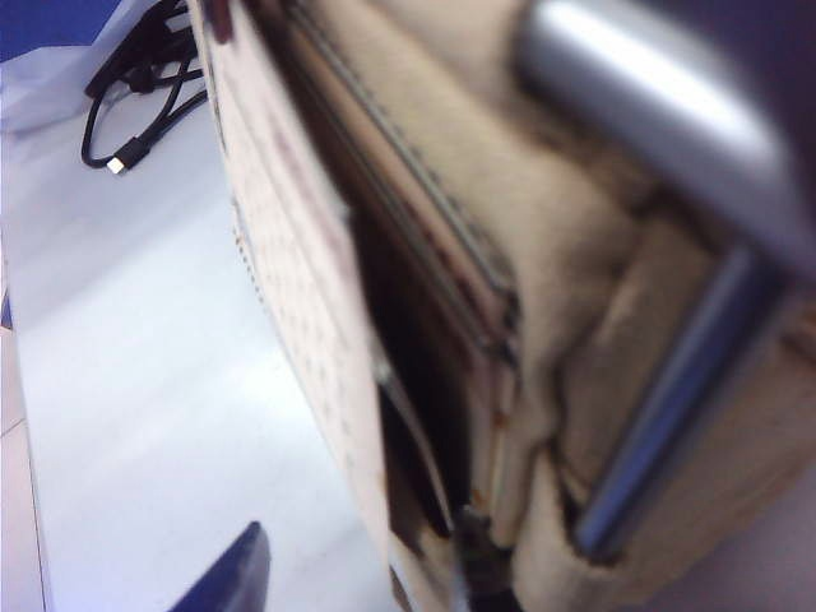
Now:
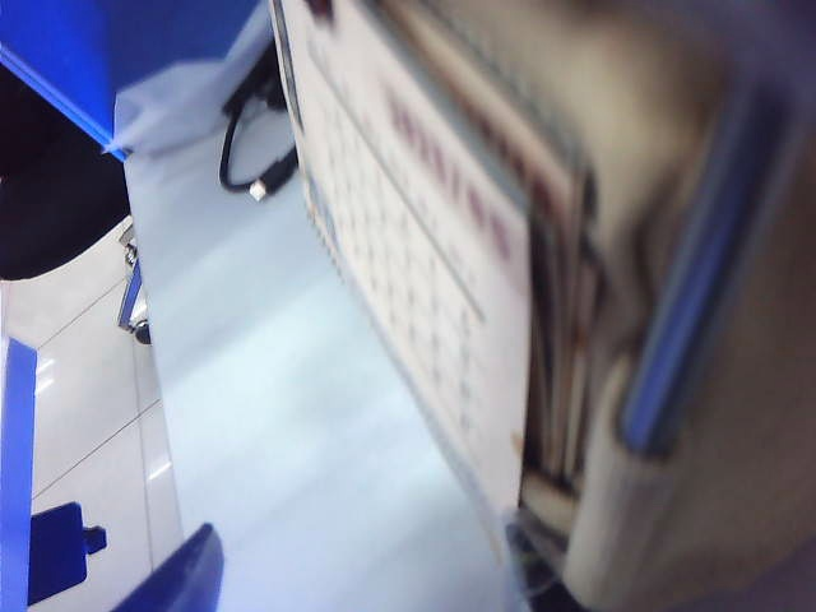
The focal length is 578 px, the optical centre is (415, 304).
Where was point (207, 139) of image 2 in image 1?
[71, 119]
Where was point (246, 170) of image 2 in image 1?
[106, 147]
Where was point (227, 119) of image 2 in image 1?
[91, 100]
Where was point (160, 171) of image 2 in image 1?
[23, 151]
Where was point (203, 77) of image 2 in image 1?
[67, 58]
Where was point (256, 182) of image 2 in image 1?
[115, 158]
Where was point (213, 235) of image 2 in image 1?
[72, 208]
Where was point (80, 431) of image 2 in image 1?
out of view
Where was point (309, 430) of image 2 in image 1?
[149, 372]
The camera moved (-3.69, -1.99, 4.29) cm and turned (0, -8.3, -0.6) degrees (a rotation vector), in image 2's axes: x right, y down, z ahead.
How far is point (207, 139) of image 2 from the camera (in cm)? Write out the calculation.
Match in image 1: (71, 119)
Lens distortion: small
Without the rotation = (71, 119) rotated by (0, 8.3, 0.6) degrees = (178, 129)
Disparity in x = 178 - 207 = -29 px
Pixels from centre = 178 - 415 = -237 px
Depth = (focal length × move right - pixels from centre × move ahead) / disparity = (578 × (-3.69) - (-237) × 4.29) / (-29) = (-2132.82 - (-1016.73)) / (-29) = -1116.09 / (-29) = 38.5 cm
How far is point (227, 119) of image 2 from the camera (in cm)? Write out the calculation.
Match in image 1: (91, 100)
Lens distortion: small
Without the rotation = (91, 100) rotated by (0, 8.3, 0.6) degrees = (195, 111)
Disparity in x = 195 - 227 = -32 px
Pixels from centre = 195 - 415 = -220 px
Depth = (focal length × move right - pixels from centre × move ahead) / disparity = (578 × (-3.69) - (-220) × 4.29) / (-32) = (-2132.82 - (-943.8)) / (-32) = -1189.02 / (-32) = 37.2 cm
